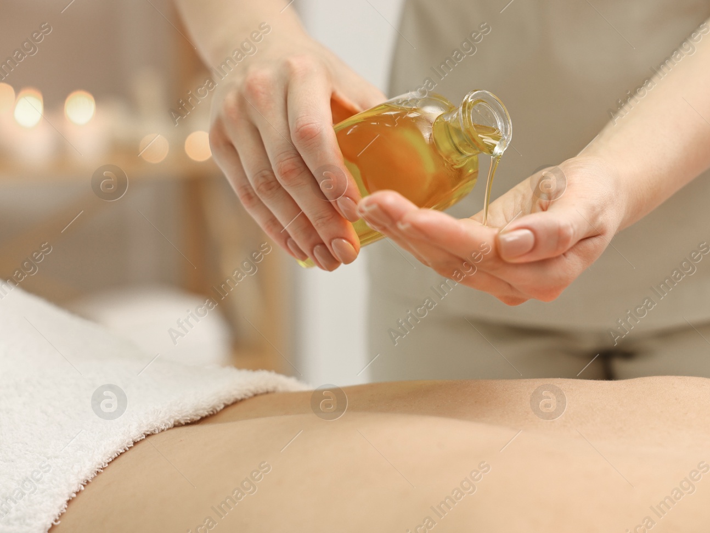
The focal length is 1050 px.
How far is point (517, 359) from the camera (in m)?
0.82
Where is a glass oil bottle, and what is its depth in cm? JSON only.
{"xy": [422, 149], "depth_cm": 65.3}
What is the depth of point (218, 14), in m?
0.80
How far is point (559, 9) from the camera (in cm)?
78.7
